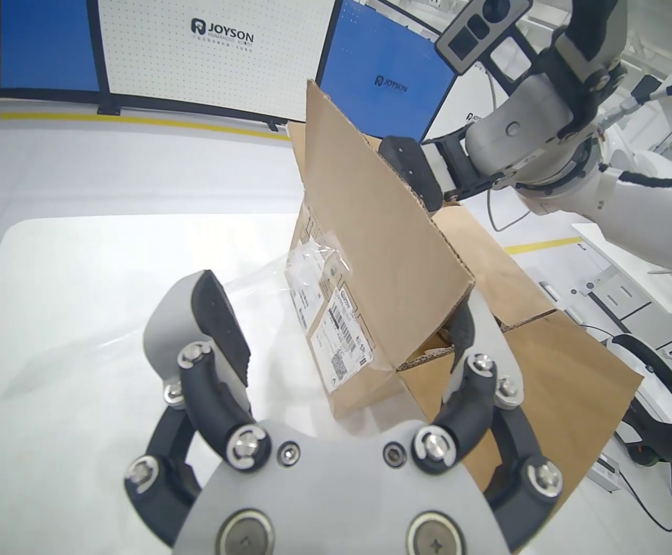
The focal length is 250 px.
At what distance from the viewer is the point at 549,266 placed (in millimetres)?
2473

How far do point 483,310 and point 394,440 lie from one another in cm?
6.5

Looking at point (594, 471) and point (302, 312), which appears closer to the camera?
point (302, 312)

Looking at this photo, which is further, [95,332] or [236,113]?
[236,113]

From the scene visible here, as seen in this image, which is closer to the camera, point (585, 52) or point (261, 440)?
point (261, 440)

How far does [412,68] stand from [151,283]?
3012 millimetres

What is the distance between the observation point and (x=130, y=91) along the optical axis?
162.5cm

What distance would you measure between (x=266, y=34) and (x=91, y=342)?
7.729 feet

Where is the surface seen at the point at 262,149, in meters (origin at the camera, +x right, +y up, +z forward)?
(-0.648, 1.043, 2.005)

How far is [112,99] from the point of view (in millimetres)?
1613

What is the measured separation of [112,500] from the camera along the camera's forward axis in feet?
0.653

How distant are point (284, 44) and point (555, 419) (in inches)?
100.75

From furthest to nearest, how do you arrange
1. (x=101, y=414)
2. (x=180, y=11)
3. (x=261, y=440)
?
(x=180, y=11)
(x=101, y=414)
(x=261, y=440)

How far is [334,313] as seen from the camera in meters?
0.257

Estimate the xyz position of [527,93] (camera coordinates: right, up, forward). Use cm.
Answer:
(10.8, 10.8, 13.8)

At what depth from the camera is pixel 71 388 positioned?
23.7 cm

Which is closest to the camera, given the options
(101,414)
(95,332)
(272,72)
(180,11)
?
(101,414)

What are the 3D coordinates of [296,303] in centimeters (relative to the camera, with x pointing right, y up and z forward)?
(-6.7, -3.8, 37.4)

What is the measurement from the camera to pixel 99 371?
0.256 m

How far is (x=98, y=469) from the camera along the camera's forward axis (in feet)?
0.683

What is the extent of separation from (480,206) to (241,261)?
320.8cm

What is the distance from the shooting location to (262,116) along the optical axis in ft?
7.059

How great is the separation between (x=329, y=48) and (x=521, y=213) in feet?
9.885
